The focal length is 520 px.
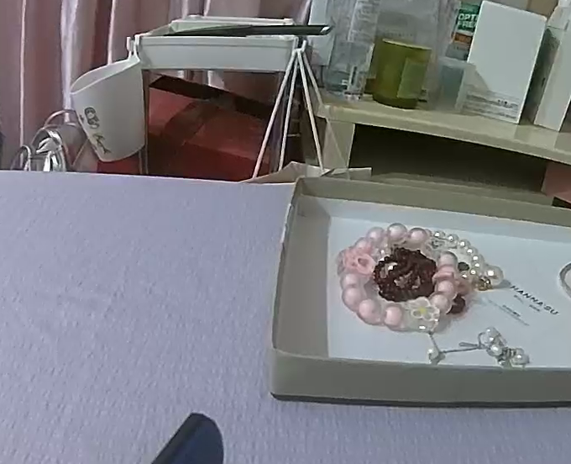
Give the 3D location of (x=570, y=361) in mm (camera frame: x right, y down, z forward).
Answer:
(148, 69, 236)

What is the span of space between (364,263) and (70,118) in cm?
83.7

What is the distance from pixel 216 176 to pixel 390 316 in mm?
485

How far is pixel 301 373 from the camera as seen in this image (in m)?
0.205

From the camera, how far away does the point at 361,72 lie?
27.78 inches

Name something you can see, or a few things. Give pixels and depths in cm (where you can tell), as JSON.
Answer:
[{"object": "pink bead bracelet", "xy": [358, 286]}, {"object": "shallow grey cardboard tray", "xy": [304, 275], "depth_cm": 29.8}, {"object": "dark red bead bracelet", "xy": [404, 272]}, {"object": "lavender counter", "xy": [18, 334], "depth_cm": 24.0}, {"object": "white pearl bracelet", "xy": [468, 252]}]

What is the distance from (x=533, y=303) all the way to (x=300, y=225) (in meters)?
0.159

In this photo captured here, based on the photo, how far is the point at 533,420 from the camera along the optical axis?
0.659 ft

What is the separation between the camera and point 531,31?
0.692m

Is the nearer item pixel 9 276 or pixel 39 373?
pixel 39 373

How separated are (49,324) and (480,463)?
0.218 metres

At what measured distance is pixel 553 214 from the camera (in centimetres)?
35.9

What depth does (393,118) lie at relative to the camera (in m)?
0.673

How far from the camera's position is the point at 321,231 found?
346 millimetres

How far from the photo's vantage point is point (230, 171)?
2.276ft

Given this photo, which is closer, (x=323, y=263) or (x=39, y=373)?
(x=39, y=373)

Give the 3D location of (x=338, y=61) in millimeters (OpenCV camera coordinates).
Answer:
(66, -242, 709)

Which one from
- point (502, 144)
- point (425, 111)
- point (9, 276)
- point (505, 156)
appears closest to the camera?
point (9, 276)
